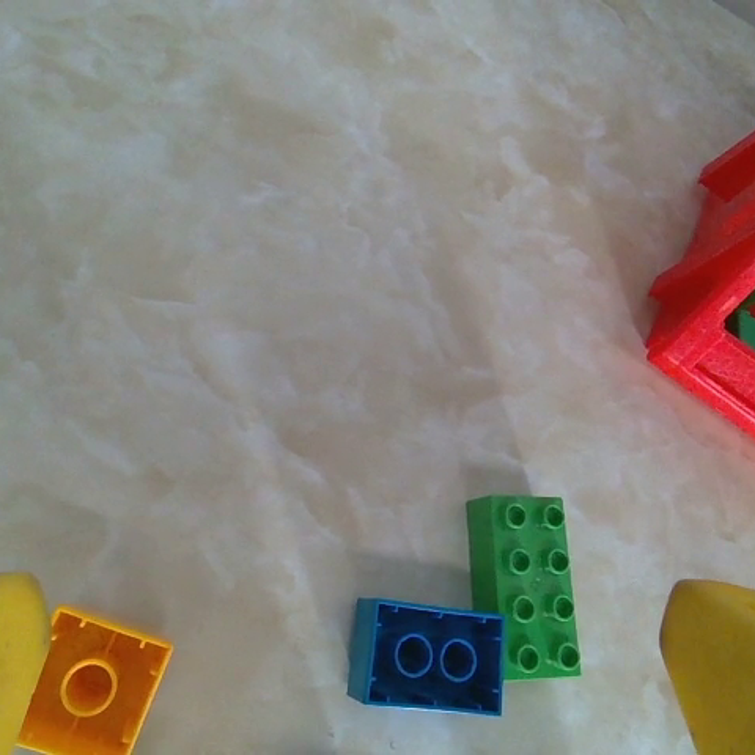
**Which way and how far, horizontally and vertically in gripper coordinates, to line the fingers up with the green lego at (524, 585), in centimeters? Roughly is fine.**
6 cm to the right; 9 cm down

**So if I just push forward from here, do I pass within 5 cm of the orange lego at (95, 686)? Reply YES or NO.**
NO

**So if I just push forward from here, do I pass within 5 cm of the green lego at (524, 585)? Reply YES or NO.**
NO

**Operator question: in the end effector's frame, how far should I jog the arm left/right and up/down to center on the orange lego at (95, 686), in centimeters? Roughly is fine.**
7 cm to the left; 7 cm down

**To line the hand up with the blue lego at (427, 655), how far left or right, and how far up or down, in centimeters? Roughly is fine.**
2 cm to the right; 10 cm down

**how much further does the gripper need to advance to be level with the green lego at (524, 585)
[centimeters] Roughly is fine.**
about 10 cm

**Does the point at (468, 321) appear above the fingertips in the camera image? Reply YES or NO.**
YES

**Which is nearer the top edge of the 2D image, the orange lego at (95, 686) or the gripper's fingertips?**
the gripper's fingertips

